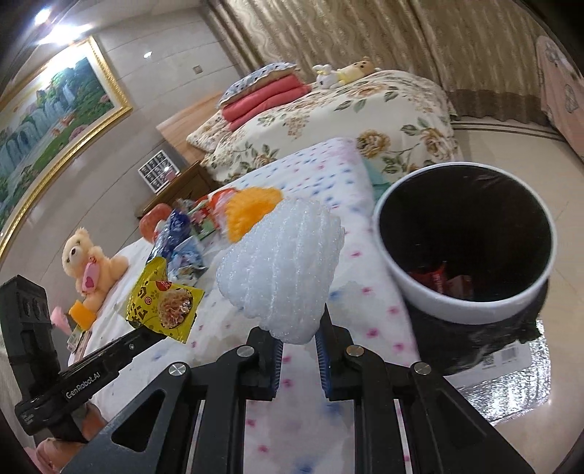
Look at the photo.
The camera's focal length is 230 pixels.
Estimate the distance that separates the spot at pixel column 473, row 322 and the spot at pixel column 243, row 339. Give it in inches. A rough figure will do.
About 7 in apart.

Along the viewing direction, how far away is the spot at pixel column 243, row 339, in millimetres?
Depth: 166 mm.

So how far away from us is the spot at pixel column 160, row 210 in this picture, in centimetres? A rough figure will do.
The depth is 41 cm.

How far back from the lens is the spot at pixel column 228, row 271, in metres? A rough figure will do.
The spot at pixel column 228, row 271 sits about 0.08 m away.

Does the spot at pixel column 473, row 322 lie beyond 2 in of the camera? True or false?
True.

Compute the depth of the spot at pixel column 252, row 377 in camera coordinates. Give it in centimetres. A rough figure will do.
Depth: 7 cm.

